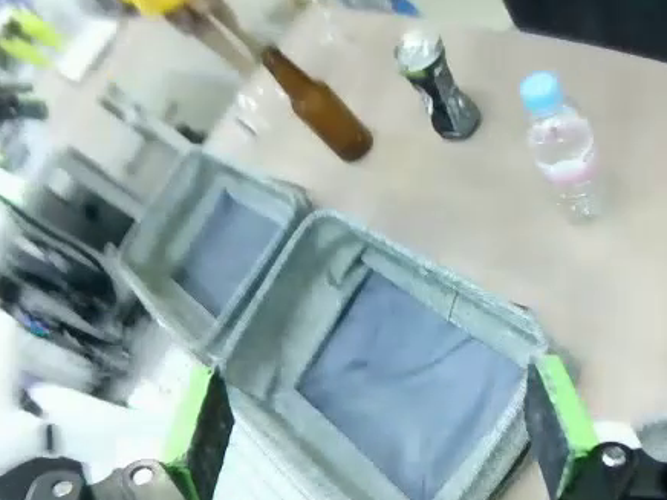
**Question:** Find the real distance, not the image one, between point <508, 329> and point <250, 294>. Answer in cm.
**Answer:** About 30.1 centimetres.

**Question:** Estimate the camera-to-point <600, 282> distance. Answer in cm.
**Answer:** About 47.0 centimetres.

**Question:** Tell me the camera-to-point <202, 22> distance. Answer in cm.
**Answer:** About 224.1 centimetres.

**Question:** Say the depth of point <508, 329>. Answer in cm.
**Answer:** About 46.0 centimetres.

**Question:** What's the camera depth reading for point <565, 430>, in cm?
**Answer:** About 11.4 centimetres.

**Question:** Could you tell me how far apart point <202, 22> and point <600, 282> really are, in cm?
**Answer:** About 220.3 centimetres.

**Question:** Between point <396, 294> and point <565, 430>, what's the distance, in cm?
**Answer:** About 46.9 centimetres.

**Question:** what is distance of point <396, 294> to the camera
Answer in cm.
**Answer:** About 58.3 centimetres.

